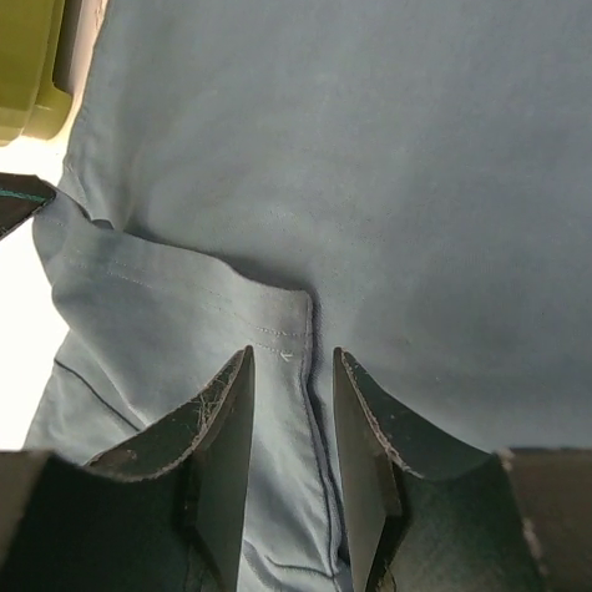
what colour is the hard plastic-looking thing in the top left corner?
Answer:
olive green
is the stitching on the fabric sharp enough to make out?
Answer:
yes, stitch lines are visible
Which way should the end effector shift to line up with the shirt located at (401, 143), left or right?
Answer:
Right
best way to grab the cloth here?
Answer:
pinch a folded edge gently
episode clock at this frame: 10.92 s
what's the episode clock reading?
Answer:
10.92 s
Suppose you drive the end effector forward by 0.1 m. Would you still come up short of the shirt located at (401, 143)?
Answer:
No
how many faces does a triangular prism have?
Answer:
five
